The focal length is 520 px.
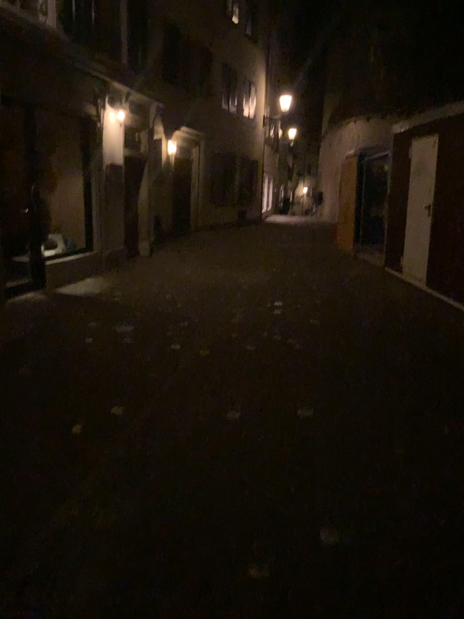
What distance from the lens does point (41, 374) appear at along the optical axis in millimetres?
3719

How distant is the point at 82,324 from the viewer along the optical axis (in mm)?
4922

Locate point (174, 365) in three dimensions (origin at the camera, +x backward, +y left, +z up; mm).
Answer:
(-4117, 455, -498)

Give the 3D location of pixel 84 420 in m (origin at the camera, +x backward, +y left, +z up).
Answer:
(-3.13, 0.89, -0.72)

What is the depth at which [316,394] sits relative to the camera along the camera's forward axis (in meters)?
3.57

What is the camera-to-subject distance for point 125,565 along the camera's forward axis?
201cm

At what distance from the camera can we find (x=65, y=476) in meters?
2.58

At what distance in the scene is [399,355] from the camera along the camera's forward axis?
434 centimetres

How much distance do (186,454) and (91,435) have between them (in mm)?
590

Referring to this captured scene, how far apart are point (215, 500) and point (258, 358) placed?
1.97 metres

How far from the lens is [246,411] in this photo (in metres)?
3.31

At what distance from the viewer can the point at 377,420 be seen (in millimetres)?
3172

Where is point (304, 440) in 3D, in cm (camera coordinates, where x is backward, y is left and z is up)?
(-294, -42, -78)

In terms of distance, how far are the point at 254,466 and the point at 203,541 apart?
592 millimetres

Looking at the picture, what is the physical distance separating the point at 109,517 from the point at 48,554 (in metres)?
0.29

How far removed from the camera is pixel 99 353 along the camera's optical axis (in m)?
4.24
